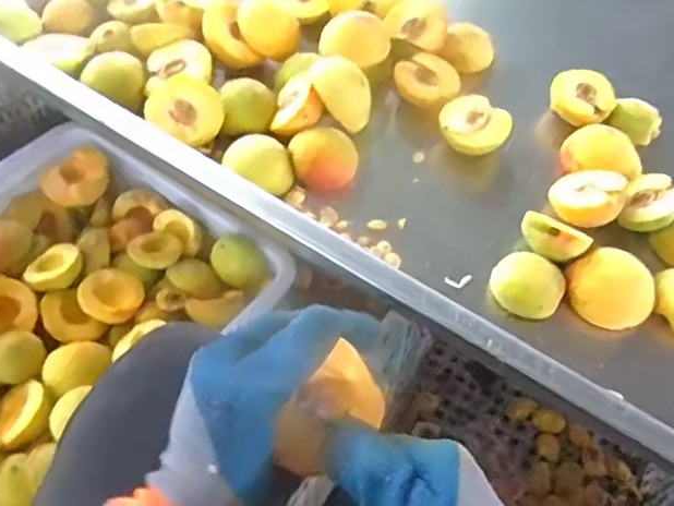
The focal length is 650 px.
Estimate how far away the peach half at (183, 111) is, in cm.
56.1
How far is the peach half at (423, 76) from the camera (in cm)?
62.0
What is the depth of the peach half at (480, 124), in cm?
58.6
